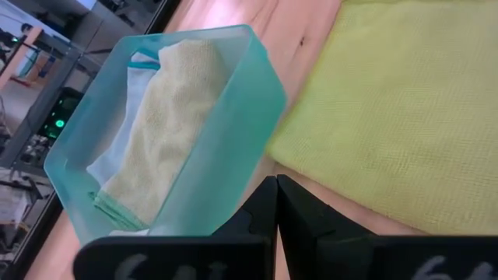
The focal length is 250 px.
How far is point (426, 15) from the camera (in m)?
0.170
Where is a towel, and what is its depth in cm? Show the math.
Pixel: (103, 169)
Opposite edges: (97, 181), (148, 55)
Span in the image = sqrt((148 - 97)^2 + (181 - 55)^2) = 136 px
Real span: about 16.0 cm
Distance = focal length * real span / span in the image = 250 * 16.0 / 136 = 29.4 cm
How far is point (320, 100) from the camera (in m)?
0.192
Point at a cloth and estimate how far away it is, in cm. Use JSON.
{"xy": [386, 134], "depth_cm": 15.4}
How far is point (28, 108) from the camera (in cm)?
242.3
